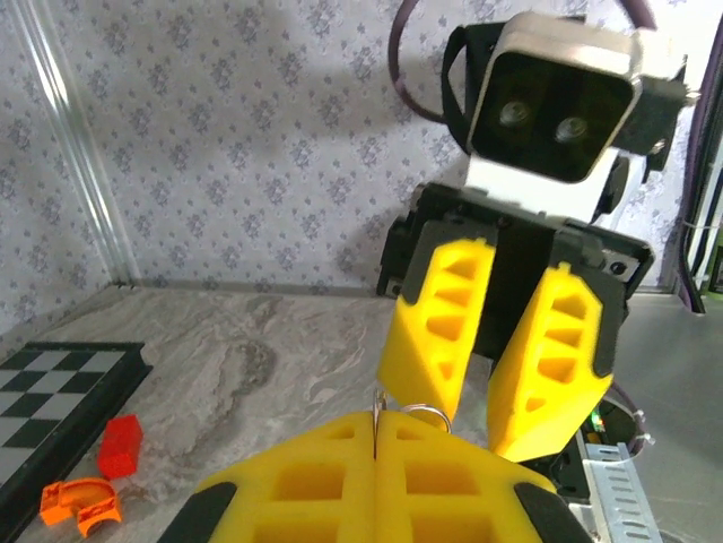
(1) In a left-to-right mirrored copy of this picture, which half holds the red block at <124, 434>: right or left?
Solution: Right.
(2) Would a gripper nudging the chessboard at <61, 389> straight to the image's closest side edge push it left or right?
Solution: Left.
